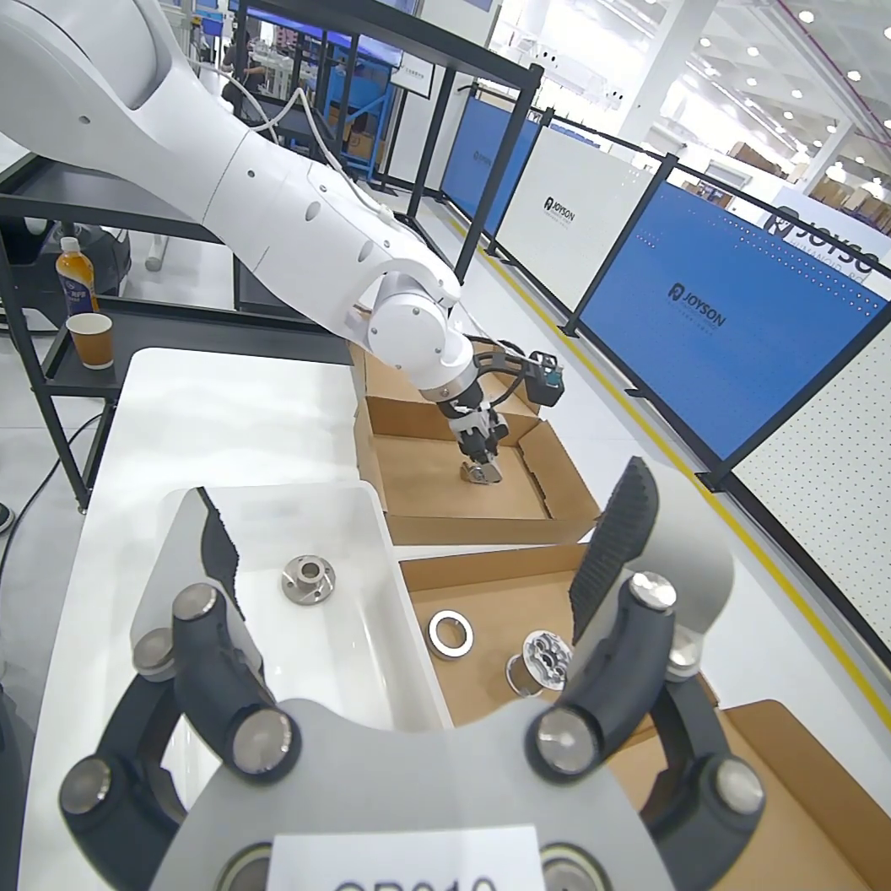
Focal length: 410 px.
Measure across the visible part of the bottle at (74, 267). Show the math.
Physical size ≈ 12.1 cm
Endpoints: (70, 237), (80, 312)
Apparent size = √((80 - 70)² + (312 - 237)²) = 76 px
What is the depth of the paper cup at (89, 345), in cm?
67.4
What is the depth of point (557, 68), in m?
3.33
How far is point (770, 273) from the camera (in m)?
1.13
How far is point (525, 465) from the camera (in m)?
0.67
